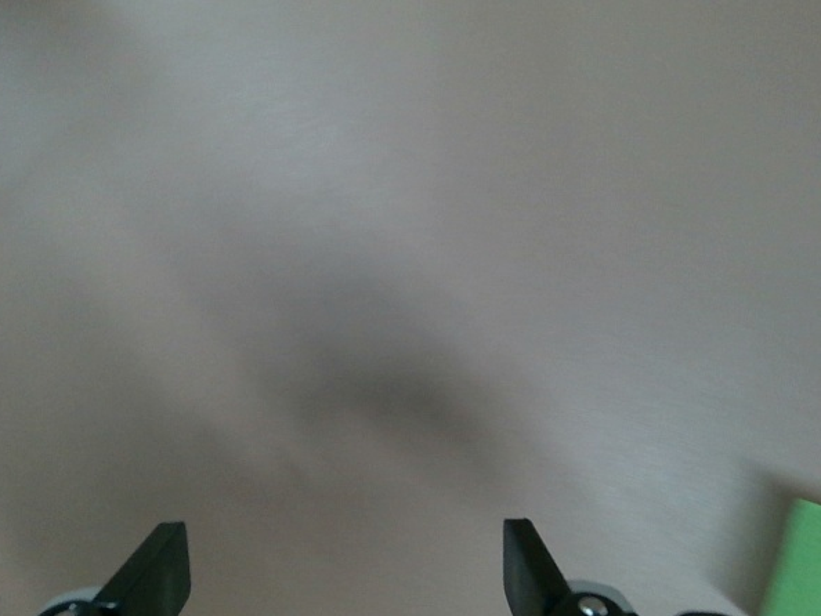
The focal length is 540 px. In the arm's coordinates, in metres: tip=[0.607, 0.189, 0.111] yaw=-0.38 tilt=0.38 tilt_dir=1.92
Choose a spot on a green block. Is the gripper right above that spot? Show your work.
Green block: at (791, 611)
Spot straight below the gripper: (417, 484)
Error right in the image: about 0.162 m
Error up in the image: about -0.052 m
Image right, in the arm's axes = (cos(yaw), sin(yaw)) = (cos(-0.38), sin(-0.38)) = (0.929, -0.371)
Image up, in the arm's axes = (-sin(yaw), cos(yaw)) = (0.371, 0.929)
Move = error right * image right + error up * image up = 0.162 * (0.929, -0.371) + (-0.052) * (0.371, 0.929) = (0.131, -0.108) m
New position = tip + move = (0.607, 0.189) + (0.131, -0.108) = (0.738, 0.081) m
Distance to move = sqrt(0.131^2 + (-0.108)^2) = 0.170 m
Lined up (within 0.02 m)? 0.170 >= 0.02, so no
